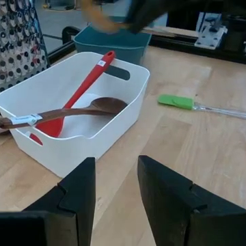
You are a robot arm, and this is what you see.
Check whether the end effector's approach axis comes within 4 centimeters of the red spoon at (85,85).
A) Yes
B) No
A
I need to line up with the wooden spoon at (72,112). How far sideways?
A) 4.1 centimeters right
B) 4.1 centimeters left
B
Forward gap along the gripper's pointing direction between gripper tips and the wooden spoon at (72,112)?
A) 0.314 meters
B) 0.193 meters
B
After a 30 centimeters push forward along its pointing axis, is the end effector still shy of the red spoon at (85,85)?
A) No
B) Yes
A
